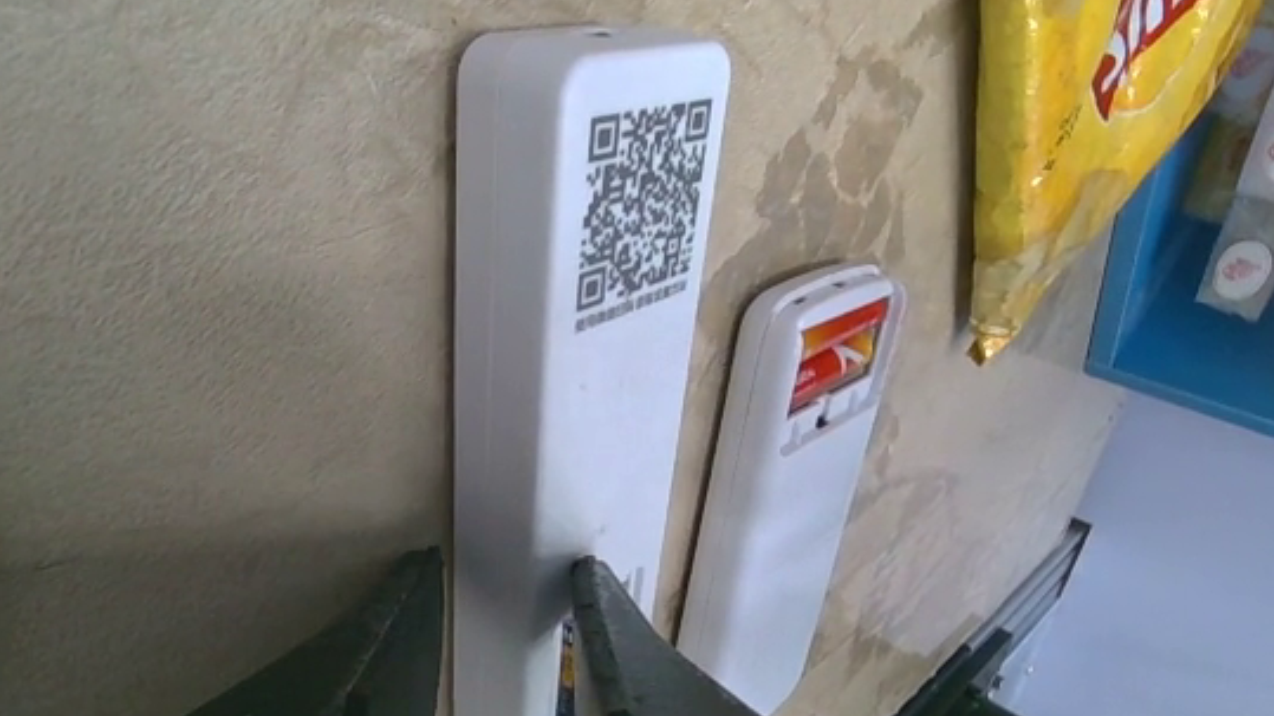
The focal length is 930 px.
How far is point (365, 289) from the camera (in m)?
0.122
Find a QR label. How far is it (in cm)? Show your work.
Location: (644, 150)
Edge pixels: (636, 307), (650, 107)
Size in the image = √((650 - 636)² + (307 - 107)²) = 200 px
True size ≈ 2.7 cm
Depth = focal length · true size / size in the image = 930 · 2.7 / 200 = 12.6 cm
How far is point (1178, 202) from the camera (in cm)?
44.5
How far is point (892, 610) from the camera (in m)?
0.403
